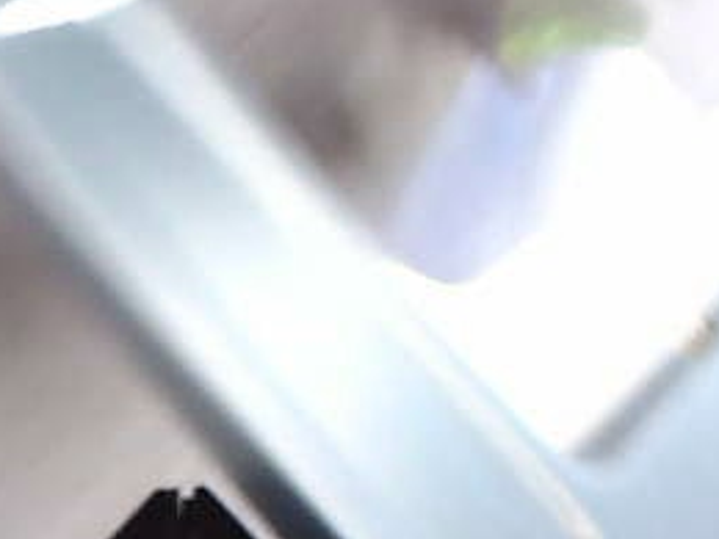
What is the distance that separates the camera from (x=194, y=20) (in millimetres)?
241

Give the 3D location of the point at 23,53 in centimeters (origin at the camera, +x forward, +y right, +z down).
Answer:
(12.2, -3.3, -2.2)

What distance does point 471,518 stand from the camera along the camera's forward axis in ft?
0.43

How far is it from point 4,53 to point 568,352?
4.51 inches

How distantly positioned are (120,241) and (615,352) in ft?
0.35

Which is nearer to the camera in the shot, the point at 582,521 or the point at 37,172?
the point at 37,172

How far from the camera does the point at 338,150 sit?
0.861ft

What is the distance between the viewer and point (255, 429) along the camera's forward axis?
11.8 centimetres

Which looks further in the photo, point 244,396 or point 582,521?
point 582,521

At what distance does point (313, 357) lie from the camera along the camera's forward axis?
5.00 inches

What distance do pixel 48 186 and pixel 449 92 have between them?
0.19m

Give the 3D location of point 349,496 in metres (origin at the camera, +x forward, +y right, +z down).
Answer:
(0.121, -0.001, 0.022)

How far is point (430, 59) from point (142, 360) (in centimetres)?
19.3

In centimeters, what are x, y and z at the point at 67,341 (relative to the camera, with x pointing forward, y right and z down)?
(18.6, -4.4, 1.1)

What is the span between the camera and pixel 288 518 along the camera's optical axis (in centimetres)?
11.9

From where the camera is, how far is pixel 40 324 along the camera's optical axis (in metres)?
0.18

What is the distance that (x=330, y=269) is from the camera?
0.444 ft

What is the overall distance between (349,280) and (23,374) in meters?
0.06

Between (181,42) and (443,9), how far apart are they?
0.18 m

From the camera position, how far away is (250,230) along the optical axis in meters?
0.13

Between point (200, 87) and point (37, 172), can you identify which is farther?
point (200, 87)
